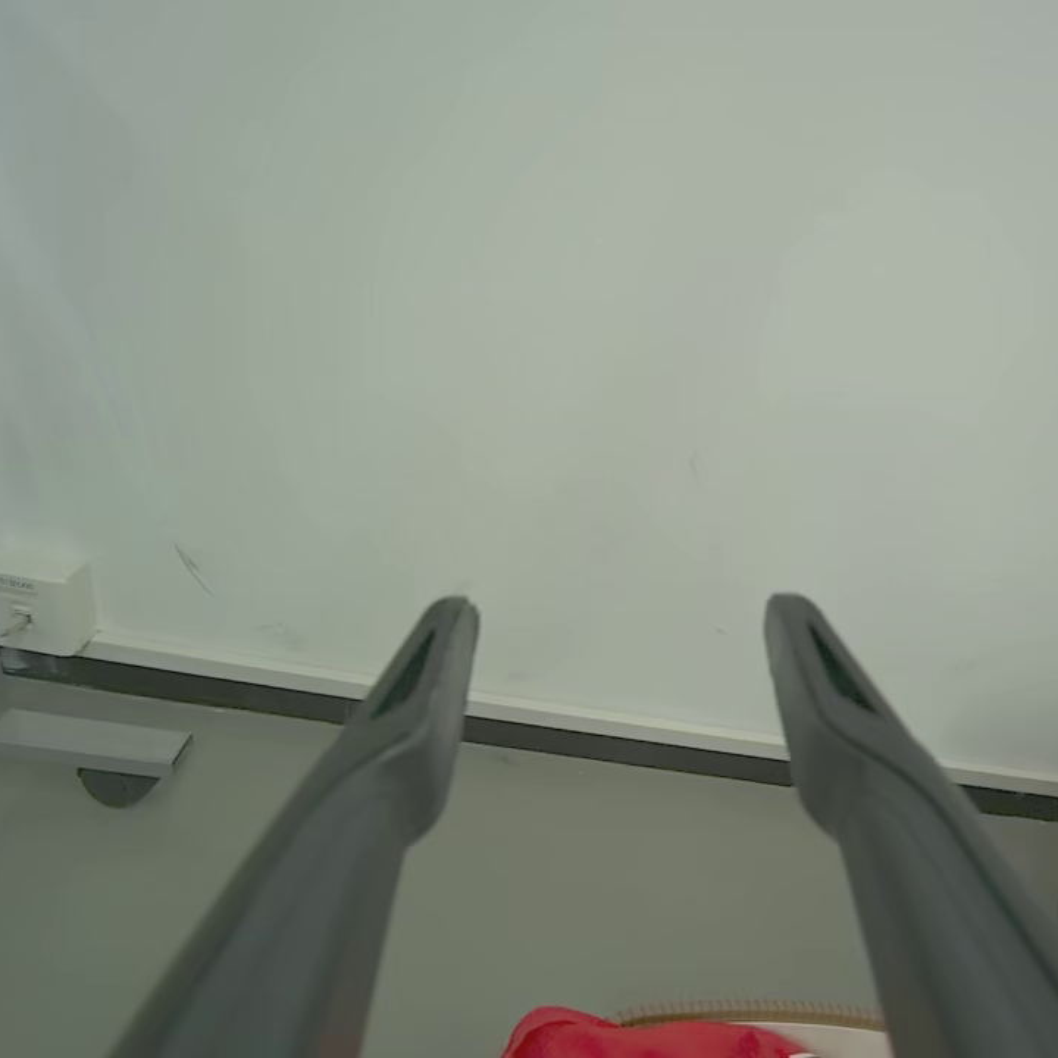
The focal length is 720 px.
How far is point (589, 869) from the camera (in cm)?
70.8
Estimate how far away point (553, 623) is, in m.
0.751
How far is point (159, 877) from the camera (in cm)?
61.0
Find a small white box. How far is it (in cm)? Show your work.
Position in the image: (37, 585)
Edge pixels: (38, 551), (38, 651)
Size in the image = 651 - 551 = 100 px
Physical size: about 10.1 cm
Depth = focal length * physical size / size in the image = 720 * 10.1 / 100 = 72.7 cm
